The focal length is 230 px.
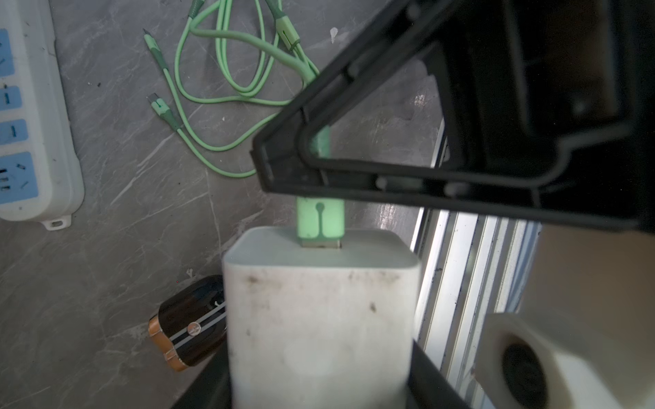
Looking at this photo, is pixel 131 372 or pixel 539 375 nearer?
pixel 539 375

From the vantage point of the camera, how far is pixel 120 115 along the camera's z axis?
0.663ft

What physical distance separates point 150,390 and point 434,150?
340 millimetres

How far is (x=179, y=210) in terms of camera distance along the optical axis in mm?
208

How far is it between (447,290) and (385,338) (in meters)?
0.204

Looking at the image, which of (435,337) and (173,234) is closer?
(173,234)

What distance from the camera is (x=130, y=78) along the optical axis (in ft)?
0.662

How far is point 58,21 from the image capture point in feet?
0.641

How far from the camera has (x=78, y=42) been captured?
0.197m

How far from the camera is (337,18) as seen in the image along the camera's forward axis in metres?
0.214

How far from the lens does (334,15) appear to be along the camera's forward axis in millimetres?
214

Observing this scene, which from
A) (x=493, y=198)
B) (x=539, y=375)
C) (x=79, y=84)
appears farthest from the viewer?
(x=79, y=84)

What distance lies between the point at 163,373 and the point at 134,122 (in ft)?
0.715

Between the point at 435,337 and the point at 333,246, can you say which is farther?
the point at 435,337

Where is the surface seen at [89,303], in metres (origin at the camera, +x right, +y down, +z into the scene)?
(-0.217, 0.085, 0.204)

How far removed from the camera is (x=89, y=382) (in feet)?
0.675

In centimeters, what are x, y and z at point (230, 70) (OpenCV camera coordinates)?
(-8.9, -11.6, 20.9)

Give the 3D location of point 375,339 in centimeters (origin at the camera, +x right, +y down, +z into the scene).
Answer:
(1.2, 3.3, 6.1)

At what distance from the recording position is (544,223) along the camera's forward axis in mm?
48

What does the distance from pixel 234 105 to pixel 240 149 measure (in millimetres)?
38

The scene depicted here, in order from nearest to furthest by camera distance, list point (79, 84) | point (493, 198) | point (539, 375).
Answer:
point (493, 198) < point (539, 375) < point (79, 84)

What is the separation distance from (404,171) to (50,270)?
312mm

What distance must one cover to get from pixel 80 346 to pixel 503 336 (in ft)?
1.052
